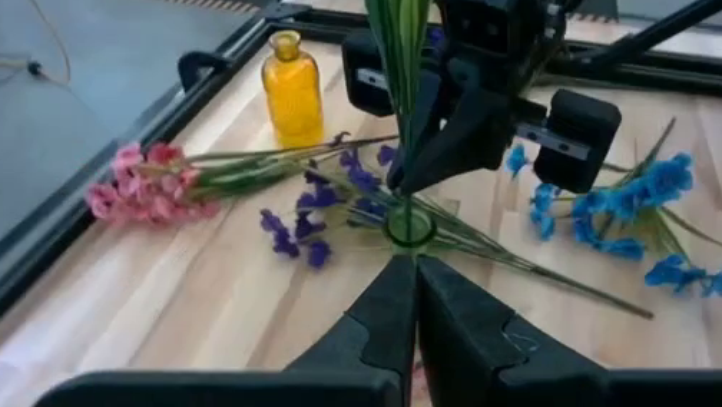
The camera sees the yellow vase seen at (292, 89) at a depth of 0.51 m.
The camera sees pixel (420, 198) at a depth of 0.50 m.
The camera sees pixel (153, 225) at a depth of 0.48 m.
The camera sees pixel (202, 46) at a depth of 2.47 m.
